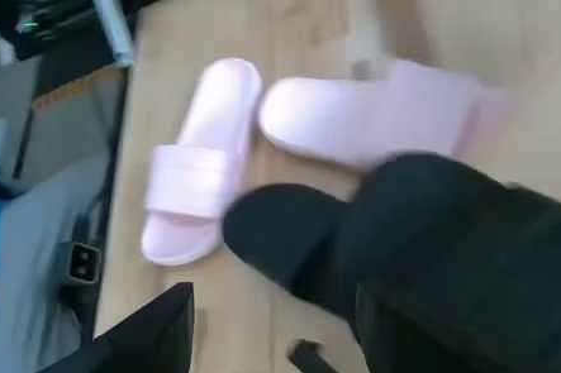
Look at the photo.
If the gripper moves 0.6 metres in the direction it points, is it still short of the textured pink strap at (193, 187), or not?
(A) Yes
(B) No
(B)
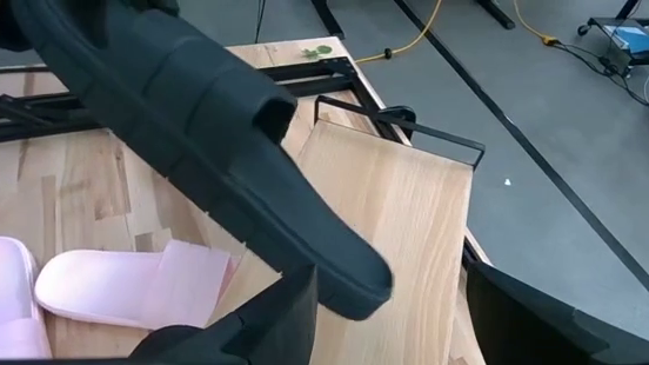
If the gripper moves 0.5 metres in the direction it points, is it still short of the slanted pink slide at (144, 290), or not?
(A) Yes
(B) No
(B)
